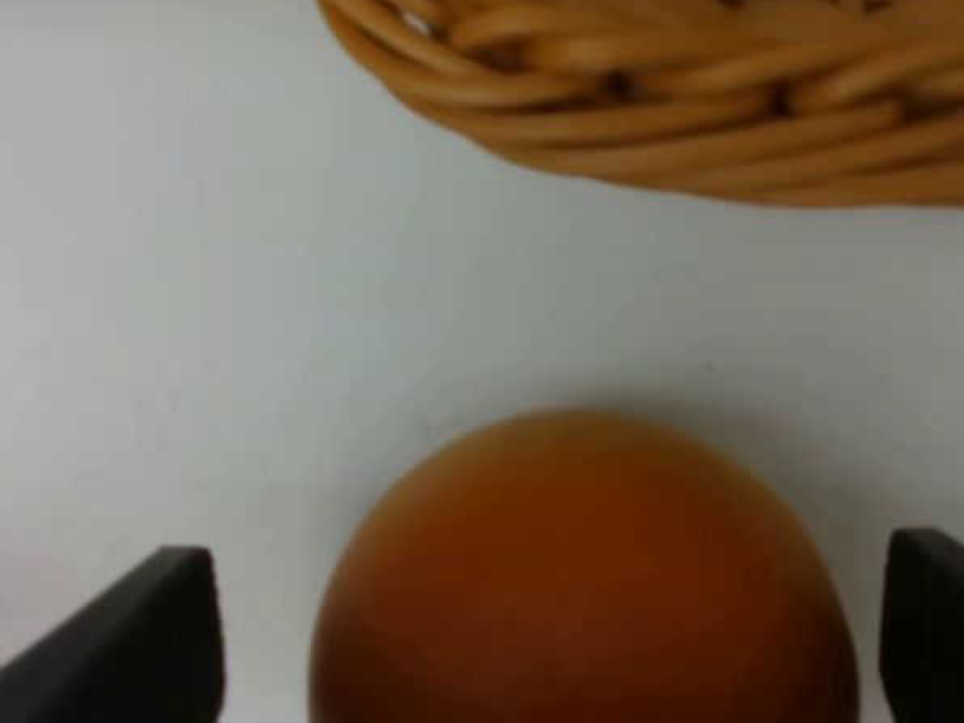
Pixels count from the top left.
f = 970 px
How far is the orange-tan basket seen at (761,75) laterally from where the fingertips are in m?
right by 0.017
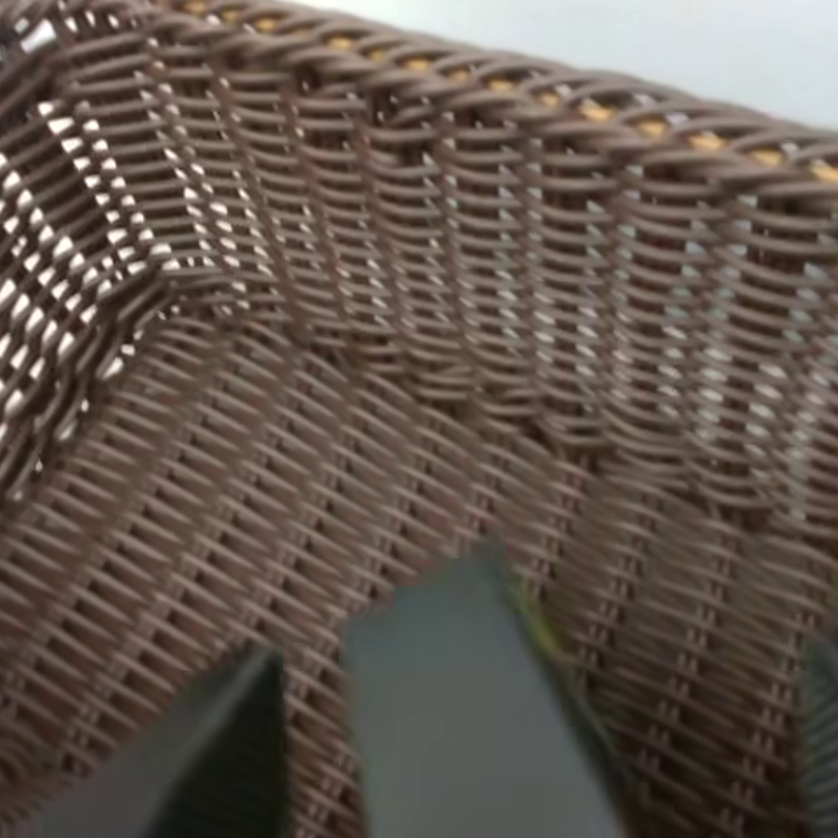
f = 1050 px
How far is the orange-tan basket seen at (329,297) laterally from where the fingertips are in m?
left by 0.052
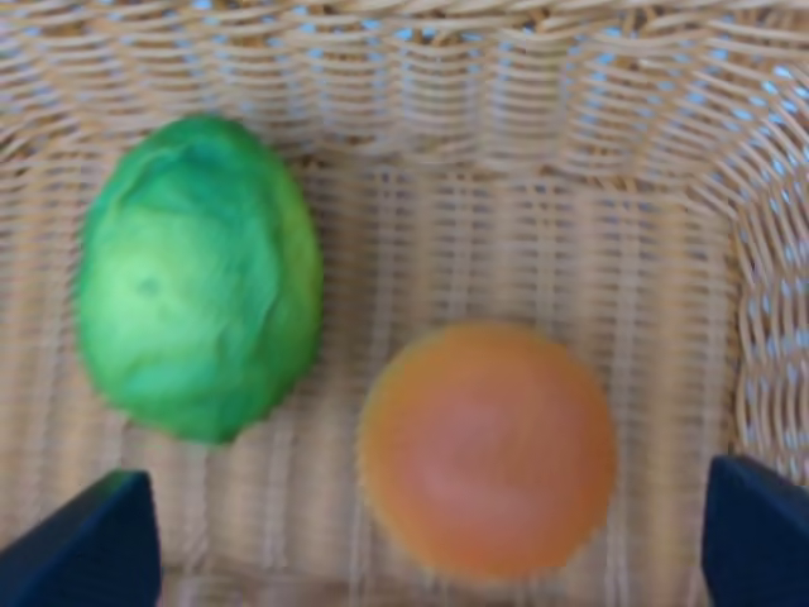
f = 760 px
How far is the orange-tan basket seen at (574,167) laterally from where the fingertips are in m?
right by 0.049
